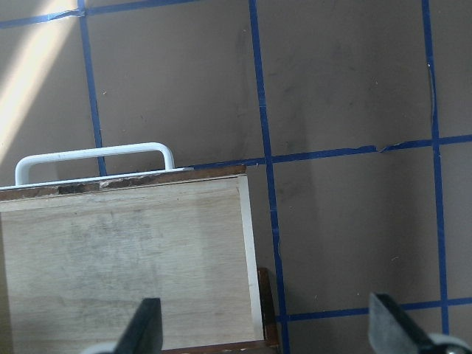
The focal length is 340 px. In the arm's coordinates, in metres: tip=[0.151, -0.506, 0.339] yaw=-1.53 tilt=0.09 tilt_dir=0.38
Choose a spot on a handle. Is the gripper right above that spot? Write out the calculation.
Handle: pixel (22, 171)
Going straight down, the gripper lands at: (254, 212)
Offset right in the picture ≈ -0.242 m
Offset up in the picture ≈ 0.067 m
Picture right, in the arm's axes = (cos(yaw), sin(yaw)) = (cos(-1.53), sin(-1.53)) = (0.041, -0.999)
Picture up, in the arm's axes = (-sin(yaw), cos(yaw)) = (0.999, 0.041)
Move = offset right · picture right + offset up · picture up = -0.242 · (0.041, -0.999) + 0.067 · (0.999, 0.041) = (0.057, 0.245) m
Goal = tip + move = (0.151, -0.506) + (0.057, 0.245) = (0.208, -0.261) m
Distance to move = √(0.057² + 0.245²) = 0.252 m
Lined up (within 0.02 m)? 0.252 ≥ 0.02, so no
